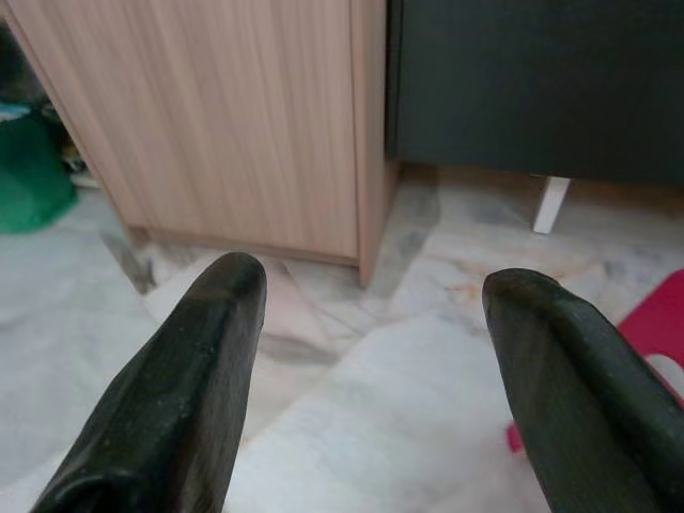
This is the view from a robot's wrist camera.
farther from camera: the spot at pixel (x=267, y=249) than the spot at pixel (x=376, y=467)? Answer: Yes
The spot at pixel (x=12, y=112) from the spot at pixel (x=214, y=55), distance? (in cm) Just the number. Answer: 72.4
For the spot at pixel (x=12, y=112) and the spot at pixel (x=364, y=437), which is farther from the camera? Answer: spot at pixel (x=12, y=112)
Can you tell if the spot at pixel (x=202, y=191) is more than 39 centimetres away from the camera? Answer: Yes
Could you estimate how far the spot at pixel (x=409, y=274) is from the camera? (in cm) Just the number. Answer: 95.1
Depth estimate for the spot at pixel (x=214, y=55), please. (in cm) Just the number. Answer: 63.4
